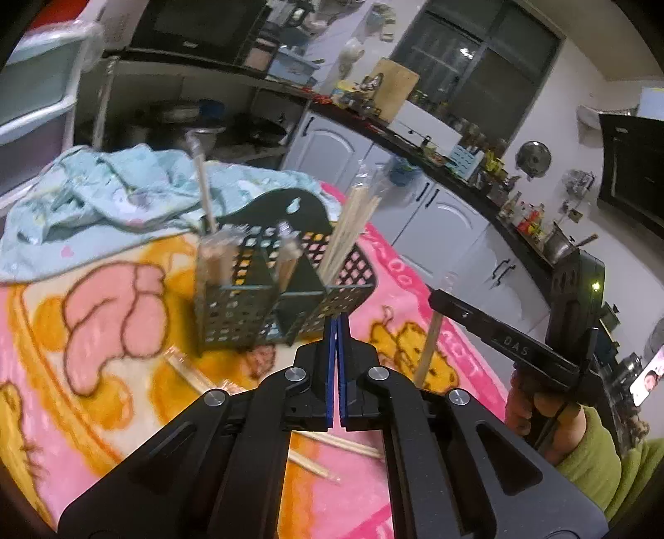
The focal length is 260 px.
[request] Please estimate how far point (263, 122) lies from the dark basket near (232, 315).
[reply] 1384mm
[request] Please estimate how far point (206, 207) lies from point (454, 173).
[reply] 1805mm
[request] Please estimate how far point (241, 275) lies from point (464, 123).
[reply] 1996mm
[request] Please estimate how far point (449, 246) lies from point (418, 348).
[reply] 1216mm
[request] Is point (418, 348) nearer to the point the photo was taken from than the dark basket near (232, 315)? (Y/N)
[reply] N
